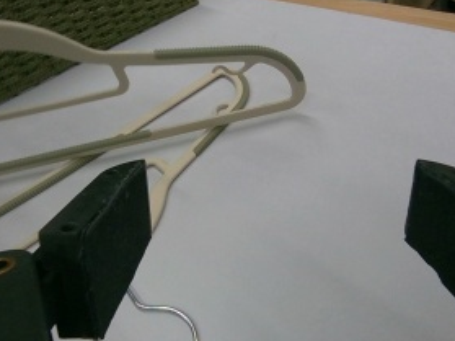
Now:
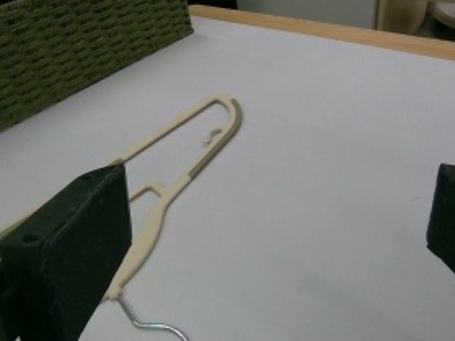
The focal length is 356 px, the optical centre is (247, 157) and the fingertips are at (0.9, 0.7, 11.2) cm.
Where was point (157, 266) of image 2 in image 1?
[160, 246]
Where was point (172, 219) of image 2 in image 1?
[175, 197]
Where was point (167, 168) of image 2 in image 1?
[171, 144]
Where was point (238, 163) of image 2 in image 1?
[245, 140]
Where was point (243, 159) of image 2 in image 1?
[250, 135]
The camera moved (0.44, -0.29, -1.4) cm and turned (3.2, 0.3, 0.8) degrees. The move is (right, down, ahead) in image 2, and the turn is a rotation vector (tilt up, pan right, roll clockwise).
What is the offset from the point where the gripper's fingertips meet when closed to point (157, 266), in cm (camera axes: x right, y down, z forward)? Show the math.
Match in image 1: (160, 246)
Lens distortion: small
Corrected for the turn = (160, 246) rotated by (-3.2, -0.3, -0.8) degrees = (158, 269)
Parallax in y = 269 - 266 = 3 px, too small to triangulate
Estimated depth ~ 24.0 cm
Right of the camera = (x - centre x) * depth / focal length = (157 - 247) * 24.0 / 356 = -6.1 cm
Down from the camera = (y - centre y) * depth / focal length = (266 - 157) * 24.0 / 356 = 7.3 cm
Offset = (right, down, depth) - fingertips = (-6.1, 7.3, 24.0) - (0.9, 0.7, 11.2) = (-7.0, 6.6, 12.8) cm
Between the fingers? no
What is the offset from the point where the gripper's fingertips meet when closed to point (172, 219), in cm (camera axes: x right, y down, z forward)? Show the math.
Match in image 1: (175, 197)
Lens distortion: small
Corrected for the turn = (175, 197) rotated by (-3.2, -0.3, -0.8) degrees = (173, 218)
Parallax in x = 173 - 172 = 1 px, too small to triangulate
Estimated depth ~ 27.1 cm
Right of the camera = (x - centre x) * depth / focal length = (172 - 247) * 27.1 / 356 = -5.7 cm
Down from the camera = (y - centre y) * depth / focal length = (219 - 157) * 27.1 / 356 = 4.7 cm
Offset = (right, down, depth) - fingertips = (-5.7, 4.7, 27.1) - (0.9, 0.7, 11.2) = (-6.6, 4.0, 15.9) cm
Between the fingers? no
